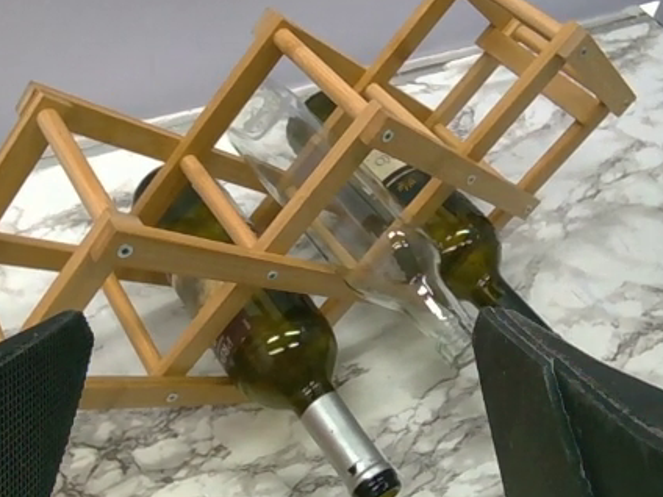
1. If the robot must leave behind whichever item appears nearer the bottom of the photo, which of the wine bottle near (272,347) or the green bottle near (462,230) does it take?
the green bottle
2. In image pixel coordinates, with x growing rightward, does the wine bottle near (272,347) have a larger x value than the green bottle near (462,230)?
no
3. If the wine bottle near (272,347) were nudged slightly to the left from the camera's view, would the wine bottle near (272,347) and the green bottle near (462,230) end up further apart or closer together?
further apart
